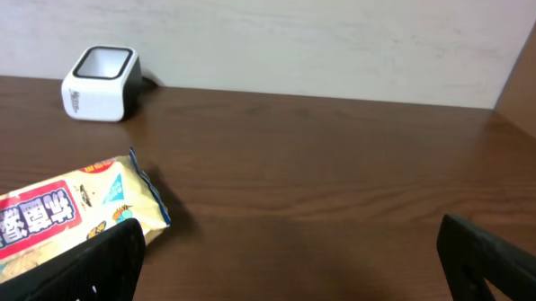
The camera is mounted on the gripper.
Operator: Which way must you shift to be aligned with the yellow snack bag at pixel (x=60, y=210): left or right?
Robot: My answer: left.
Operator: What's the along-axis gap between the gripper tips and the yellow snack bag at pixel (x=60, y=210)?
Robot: The yellow snack bag at pixel (x=60, y=210): 11.2 centimeters.
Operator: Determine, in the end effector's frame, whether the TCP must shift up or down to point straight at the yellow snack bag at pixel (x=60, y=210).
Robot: Move the gripper down.
